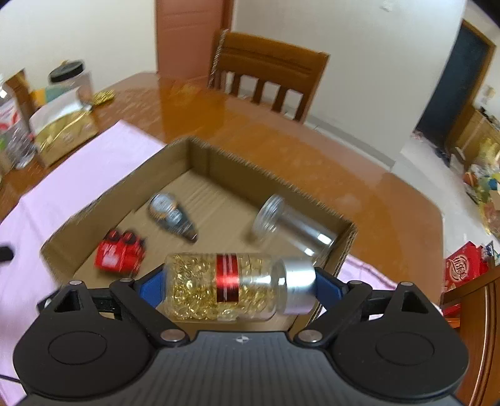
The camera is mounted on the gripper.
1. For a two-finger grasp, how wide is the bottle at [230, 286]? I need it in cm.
About 3.6 cm, judging by the image.
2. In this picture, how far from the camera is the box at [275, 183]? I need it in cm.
27.6 cm or so.
